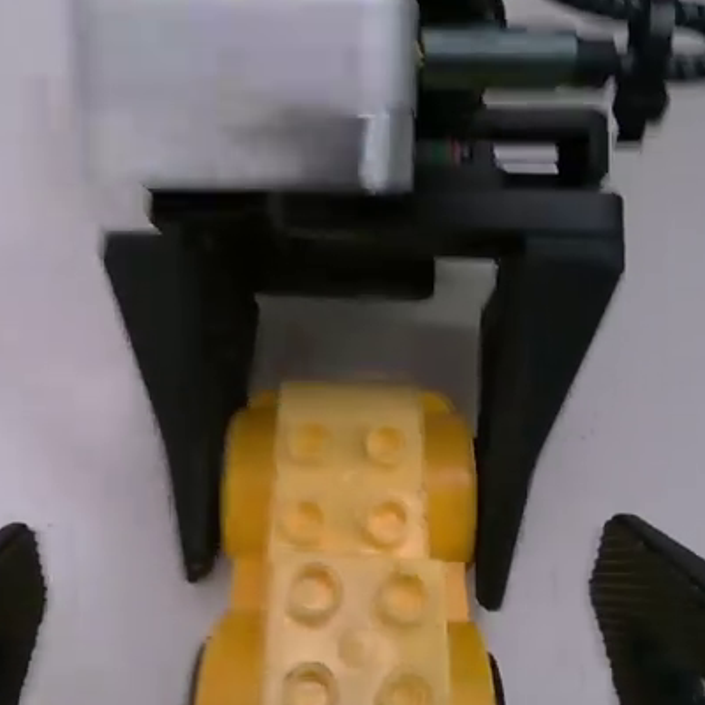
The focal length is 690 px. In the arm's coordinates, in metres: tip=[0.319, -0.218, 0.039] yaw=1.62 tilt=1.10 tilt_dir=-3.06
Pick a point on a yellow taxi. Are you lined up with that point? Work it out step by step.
Yellow taxi: at (355, 469)
Where the gripper would land if it went straight down: (334, 618)
Gap right in the image ≈ 0.005 m
Gap up in the image ≈ 0.028 m
Image right, in the arm's axes = (cos(yaw), sin(yaw)) = (cos(1.62), sin(1.62)) = (-0.049, 0.999)
Image up, in the arm's axes = (-sin(yaw), cos(yaw)) = (-0.999, -0.049)
Move = gap right × image right + gap up × image up = 0.005 × (-0.049, 0.999) + 0.028 × (-0.999, -0.049) = (-0.028, 0.004) m
Target = tip + move = (0.319, -0.218) + (-0.028, 0.004) = (0.291, -0.214) m
Length of the move = √((-0.028)² + 0.004²) = 0.028 m
Lined up (within 0.02 m)? 0.028 ≥ 0.02, so no
